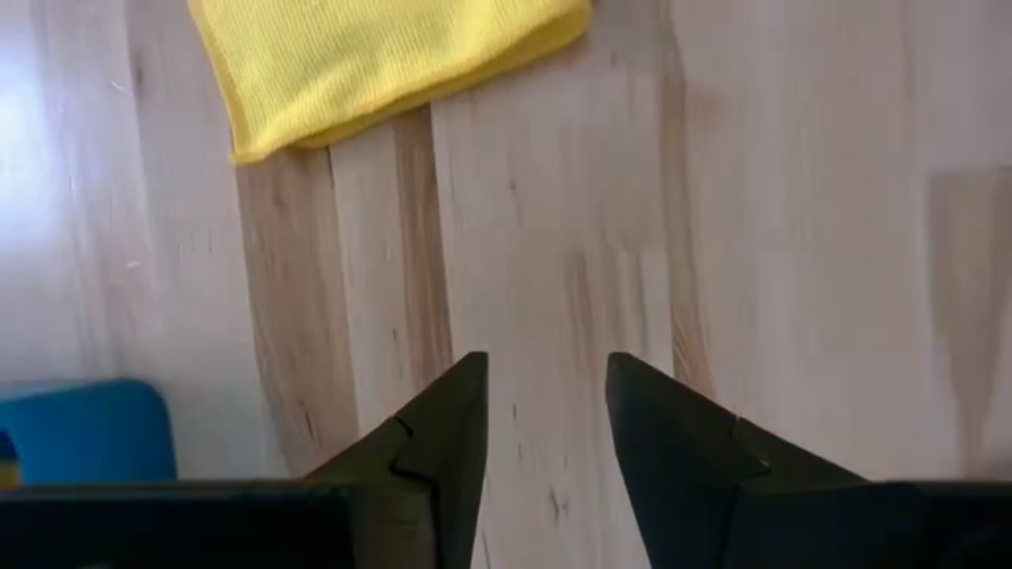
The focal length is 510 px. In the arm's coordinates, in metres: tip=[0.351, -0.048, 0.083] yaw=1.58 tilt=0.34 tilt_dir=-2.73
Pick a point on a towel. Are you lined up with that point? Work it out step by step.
Towel: pixel (380, 57)
Where the gripper would land: (569, 328)
Gap right in the picture ≈ -0.074 m
Gap up in the picture ≈ 0.108 m
Picture right, in the arm's axes = (cos(yaw), sin(yaw)) = (cos(1.58), sin(1.58)) = (-0.009, 1.000)
Picture up, in the arm's axes = (-sin(yaw), cos(yaw)) = (-1.000, -0.009)
Move = gap right * picture right + gap up * picture up = -0.074 * (-0.009, 1.000) + 0.108 * (-1.000, -0.009) = (-0.107, -0.075) m
Goal = tip + move = (0.351, -0.048) + (-0.107, -0.075) = (0.244, -0.123) m
Length of the move = sqrt((-0.107)^2 + (-0.075)^2) = 0.131 m
Lined up (within 0.02 m)? 0.131 >= 0.02, so no
